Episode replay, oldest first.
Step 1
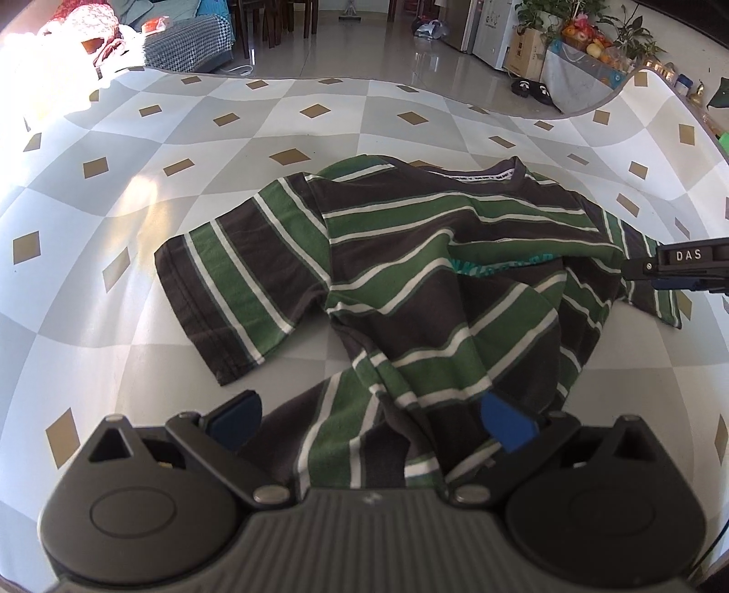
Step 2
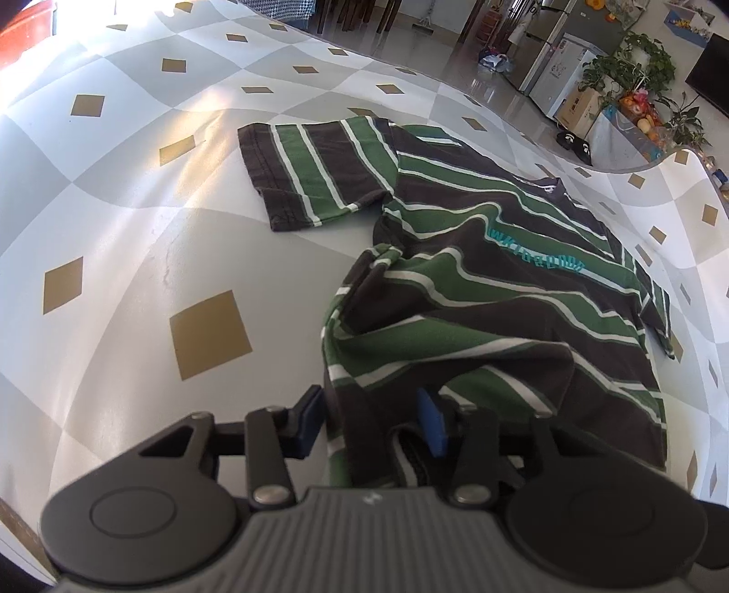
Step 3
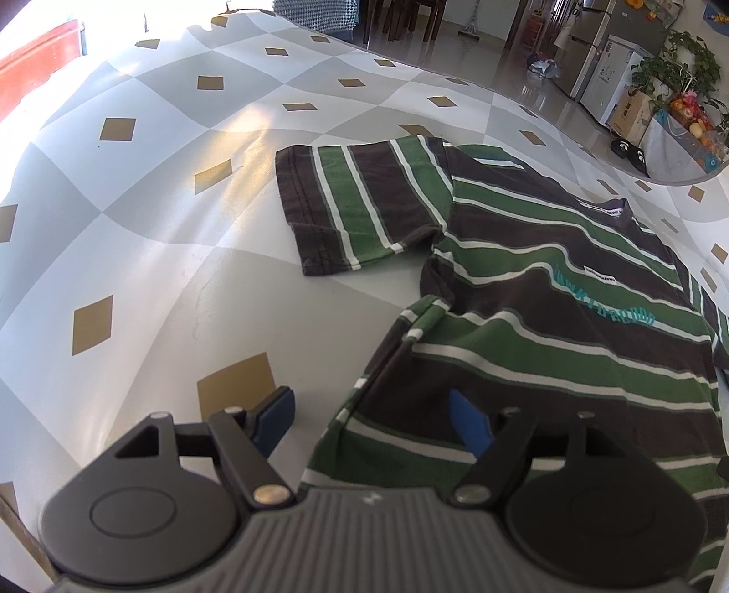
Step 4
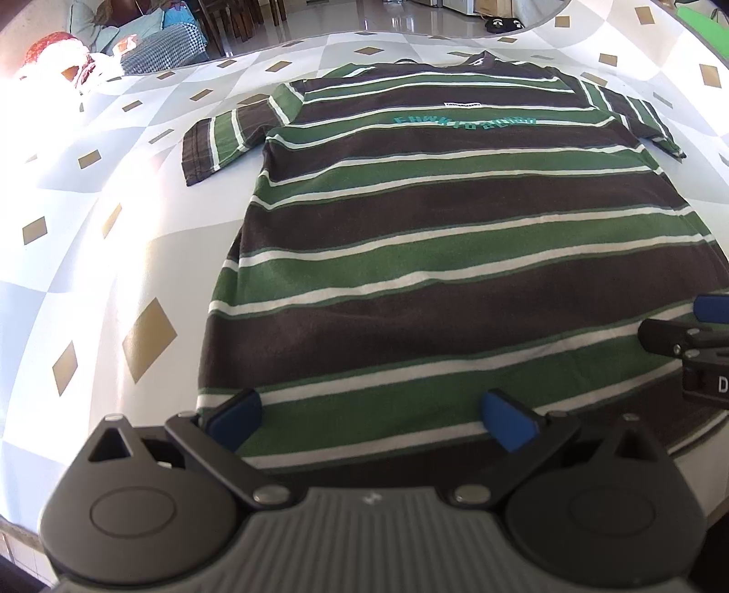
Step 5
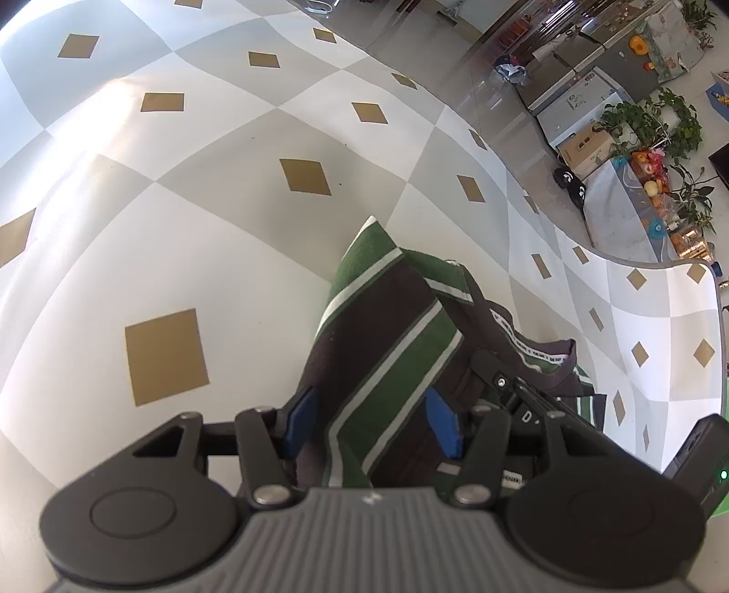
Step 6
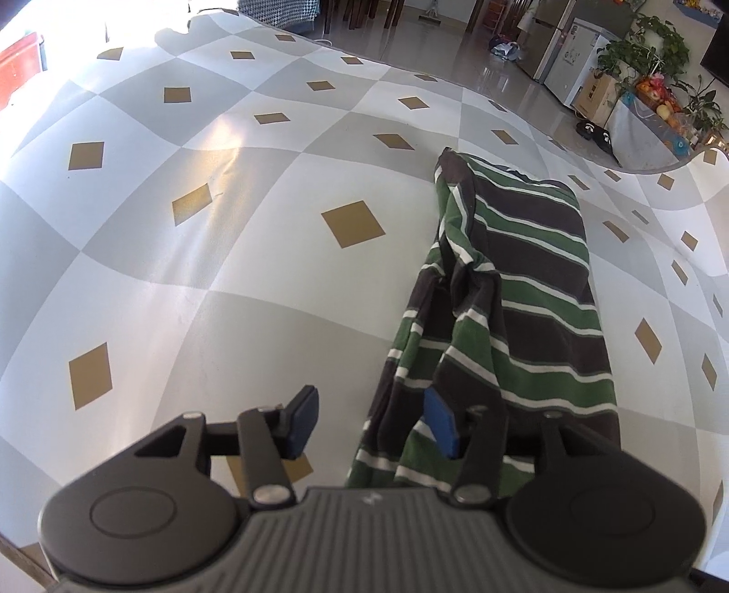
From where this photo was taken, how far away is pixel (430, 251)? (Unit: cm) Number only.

26.9

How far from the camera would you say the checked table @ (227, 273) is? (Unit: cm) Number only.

23.8

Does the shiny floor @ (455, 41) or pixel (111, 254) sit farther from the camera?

shiny floor @ (455, 41)

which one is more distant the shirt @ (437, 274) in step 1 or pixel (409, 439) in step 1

shirt @ (437, 274) in step 1

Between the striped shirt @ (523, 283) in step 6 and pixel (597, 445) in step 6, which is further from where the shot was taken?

striped shirt @ (523, 283) in step 6

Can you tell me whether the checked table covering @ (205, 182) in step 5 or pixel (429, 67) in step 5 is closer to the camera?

checked table covering @ (205, 182) in step 5

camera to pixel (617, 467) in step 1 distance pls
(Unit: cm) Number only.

5.7

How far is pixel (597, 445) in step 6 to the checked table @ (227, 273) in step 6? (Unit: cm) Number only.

24.6

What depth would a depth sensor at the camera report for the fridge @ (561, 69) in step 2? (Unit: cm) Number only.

173.7

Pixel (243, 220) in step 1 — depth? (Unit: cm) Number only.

29.9

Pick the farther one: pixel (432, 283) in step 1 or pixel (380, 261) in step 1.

pixel (380, 261) in step 1

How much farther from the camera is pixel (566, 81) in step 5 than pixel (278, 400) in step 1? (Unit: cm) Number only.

161.3

